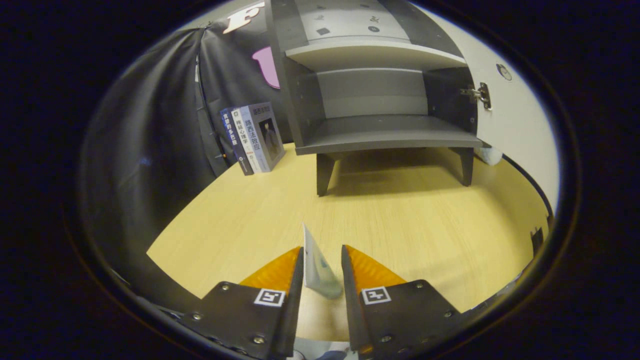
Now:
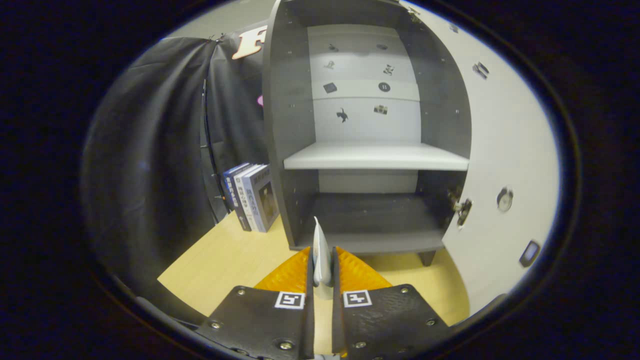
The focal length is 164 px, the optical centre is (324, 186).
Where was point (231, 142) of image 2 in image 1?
[228, 99]
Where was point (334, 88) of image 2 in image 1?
[327, 31]
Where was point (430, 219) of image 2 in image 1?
[455, 127]
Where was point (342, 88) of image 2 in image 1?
[334, 30]
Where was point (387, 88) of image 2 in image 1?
[376, 29]
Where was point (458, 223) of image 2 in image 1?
[485, 107]
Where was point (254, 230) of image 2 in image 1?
[256, 171]
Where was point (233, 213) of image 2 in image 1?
[233, 166]
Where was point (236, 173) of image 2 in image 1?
[234, 109]
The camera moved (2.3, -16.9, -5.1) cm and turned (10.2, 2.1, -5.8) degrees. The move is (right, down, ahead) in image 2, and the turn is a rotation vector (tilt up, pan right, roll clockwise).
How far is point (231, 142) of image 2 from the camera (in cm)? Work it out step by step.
Same point in image 1: (228, 99)
Lens distortion: too large to triangulate
Depth ≈ 63.6 cm
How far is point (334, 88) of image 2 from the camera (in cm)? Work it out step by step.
Same point in image 1: (327, 31)
Lens distortion: too large to triangulate
Depth ≈ 41.4 cm
